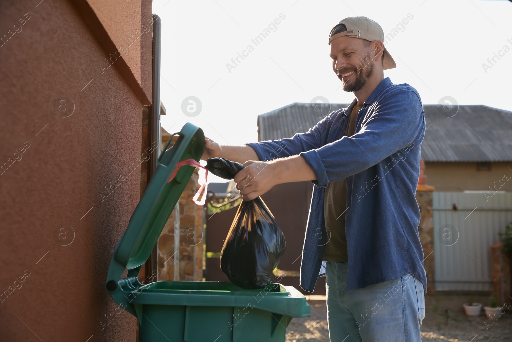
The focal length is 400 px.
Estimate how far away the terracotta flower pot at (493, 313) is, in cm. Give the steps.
Edge pixels: (483, 308), (502, 308)
Physical span: about 30.8 cm
Apparent span = 502 - 483 = 19 px
Depth = focal length * physical span / apparent span = 400 * 30.8 / 19 = 648.4 cm
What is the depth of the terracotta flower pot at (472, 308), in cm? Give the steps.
Edge pixels: (462, 306), (482, 306)
Physical span: about 32.7 cm
Apparent span = 482 - 462 = 20 px
Depth = focal length * physical span / apparent span = 400 * 32.7 / 20 = 654.0 cm
